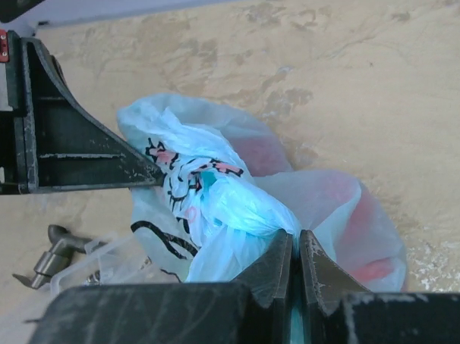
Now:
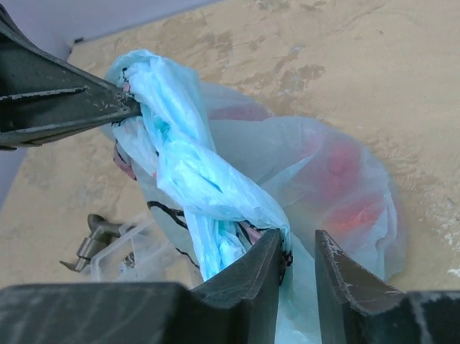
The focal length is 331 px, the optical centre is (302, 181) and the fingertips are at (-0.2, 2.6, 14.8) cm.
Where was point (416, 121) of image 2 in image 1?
[401, 161]
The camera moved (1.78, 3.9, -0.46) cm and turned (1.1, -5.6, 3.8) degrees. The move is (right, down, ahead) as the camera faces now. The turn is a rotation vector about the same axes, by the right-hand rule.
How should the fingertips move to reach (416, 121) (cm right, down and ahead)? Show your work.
In image 1: (401, 161)
Lens distortion: small
With the camera's turn undone = (401, 161) rotated by (-1.1, 5.6, -3.8) degrees = (436, 159)
Shift in y = 159 - 121 = 38 px
Pixels from centre = 159 - 181 = -22 px
Depth = (focal length * move down - pixels from centre * move ahead) / shift = (331 * 3.9 - (-22) * (-0.46)) / 38 = (1290.9 - 10.12) / 38 = 1280.78 / 38 = 33.7 cm
Right of the camera = (x - centre x) * depth / focal length = (416 - 302) * 33.7 / 331 = 11.6 cm
Down from the camera = (y - centre y) * depth / focal length = (121 - 181) * 33.7 / 331 = -6.1 cm
Offset = (right, down, depth) - fingertips = (11.6, -6.1, 33.7) - (-0.2, 2.6, 14.8) = (11.8, -8.7, 18.9) cm
Would closing now pinch that exact spot? no
